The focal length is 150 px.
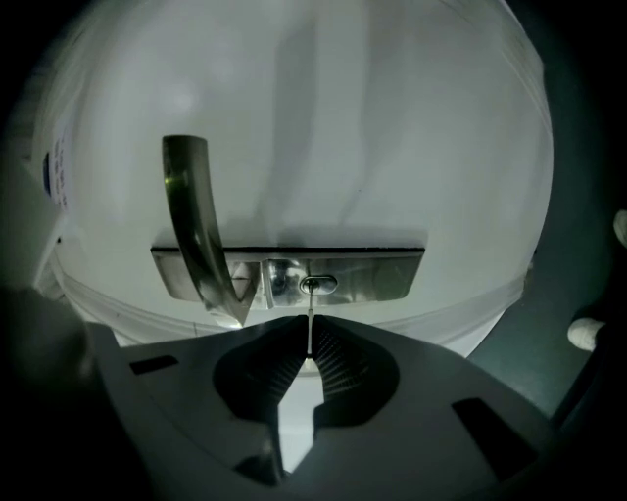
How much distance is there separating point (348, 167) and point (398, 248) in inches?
3.97

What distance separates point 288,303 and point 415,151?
0.21m

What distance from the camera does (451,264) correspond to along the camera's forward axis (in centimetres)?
17.4

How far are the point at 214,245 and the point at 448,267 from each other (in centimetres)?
27.9

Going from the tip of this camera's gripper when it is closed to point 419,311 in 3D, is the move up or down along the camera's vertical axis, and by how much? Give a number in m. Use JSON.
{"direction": "down", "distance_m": 0.058}

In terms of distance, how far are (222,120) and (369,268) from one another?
0.20 meters

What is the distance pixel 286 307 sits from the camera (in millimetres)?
176

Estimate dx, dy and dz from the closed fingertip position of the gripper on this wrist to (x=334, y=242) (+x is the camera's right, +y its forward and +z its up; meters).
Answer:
(0.027, 0.036, 0.057)

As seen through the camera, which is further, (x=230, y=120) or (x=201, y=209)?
(x=230, y=120)

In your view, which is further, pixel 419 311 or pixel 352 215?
pixel 419 311

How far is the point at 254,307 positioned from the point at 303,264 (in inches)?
3.15

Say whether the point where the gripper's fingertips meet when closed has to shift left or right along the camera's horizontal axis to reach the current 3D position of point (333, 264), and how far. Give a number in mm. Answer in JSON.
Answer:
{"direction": "right", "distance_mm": 26}

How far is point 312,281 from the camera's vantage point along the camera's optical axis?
0.15m

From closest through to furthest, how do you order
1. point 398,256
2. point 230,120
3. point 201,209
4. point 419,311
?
point 201,209 → point 230,120 → point 398,256 → point 419,311

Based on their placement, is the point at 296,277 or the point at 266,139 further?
the point at 296,277

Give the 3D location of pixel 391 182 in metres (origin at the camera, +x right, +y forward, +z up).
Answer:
(0.072, 0.122, 0.060)

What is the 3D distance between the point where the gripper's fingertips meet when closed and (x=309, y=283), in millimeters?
45

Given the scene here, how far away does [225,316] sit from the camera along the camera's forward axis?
92mm

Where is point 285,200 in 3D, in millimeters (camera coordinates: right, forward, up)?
(-24, 123, 40)

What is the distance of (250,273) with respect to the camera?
13.7 centimetres

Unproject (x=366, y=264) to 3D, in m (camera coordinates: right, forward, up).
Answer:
(0.055, 0.147, -0.019)

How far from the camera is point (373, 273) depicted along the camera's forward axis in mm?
153

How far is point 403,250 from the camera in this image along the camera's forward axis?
152 millimetres

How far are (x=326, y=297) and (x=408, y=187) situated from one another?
14.4 centimetres

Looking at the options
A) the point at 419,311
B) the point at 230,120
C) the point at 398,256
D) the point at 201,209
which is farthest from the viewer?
the point at 419,311

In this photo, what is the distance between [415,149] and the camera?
0.11 meters

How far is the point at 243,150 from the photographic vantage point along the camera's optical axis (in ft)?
0.34
